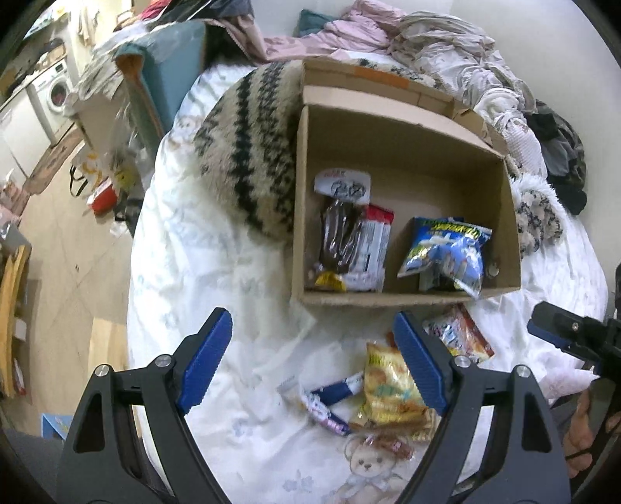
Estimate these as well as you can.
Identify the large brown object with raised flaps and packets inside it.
An open cardboard box

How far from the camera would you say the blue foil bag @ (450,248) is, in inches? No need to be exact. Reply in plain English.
In this image, the depth of the blue foil bag @ (450,248) is roughly 9 in.

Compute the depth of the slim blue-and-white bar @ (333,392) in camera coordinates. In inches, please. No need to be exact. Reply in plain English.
Looking through the camera, the slim blue-and-white bar @ (333,392) is about 8 in away.

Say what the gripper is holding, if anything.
The gripper is not holding anything.

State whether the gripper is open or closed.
Open

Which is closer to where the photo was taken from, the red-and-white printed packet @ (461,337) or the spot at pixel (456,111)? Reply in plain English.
Measured from the camera, the closer of the red-and-white printed packet @ (461,337) and the spot at pixel (456,111) is the red-and-white printed packet @ (461,337).

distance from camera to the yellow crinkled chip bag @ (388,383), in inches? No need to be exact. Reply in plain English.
Seen from the camera, the yellow crinkled chip bag @ (388,383) lies at a depth of 7 in.

